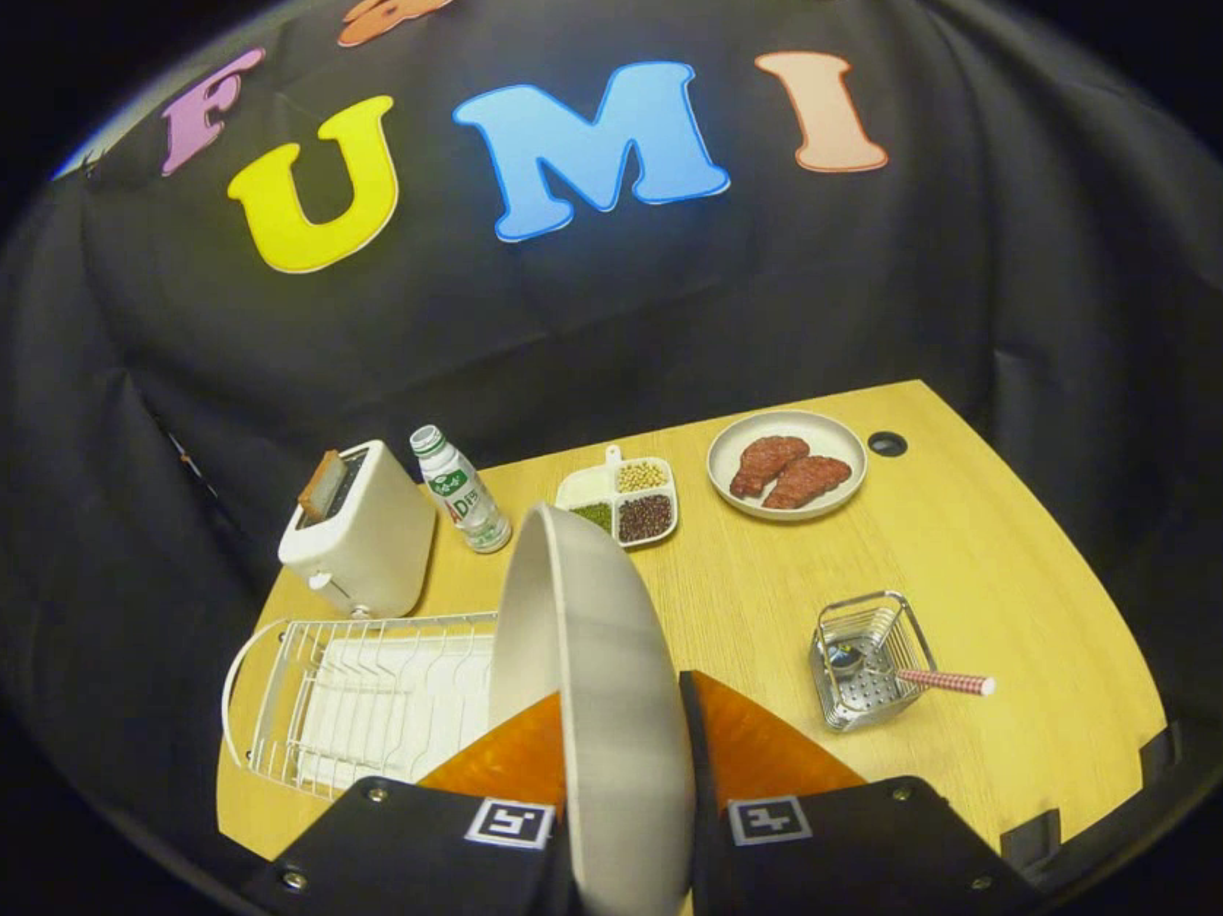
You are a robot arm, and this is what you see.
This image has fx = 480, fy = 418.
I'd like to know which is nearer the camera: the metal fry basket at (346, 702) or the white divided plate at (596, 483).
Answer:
The metal fry basket.
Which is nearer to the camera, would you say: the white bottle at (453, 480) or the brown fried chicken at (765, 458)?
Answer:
The white bottle.
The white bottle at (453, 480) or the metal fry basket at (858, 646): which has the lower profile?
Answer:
The metal fry basket.
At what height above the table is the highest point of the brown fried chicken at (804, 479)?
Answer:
Approx. 0.019 m.
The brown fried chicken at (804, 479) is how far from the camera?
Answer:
Approx. 0.579 m.
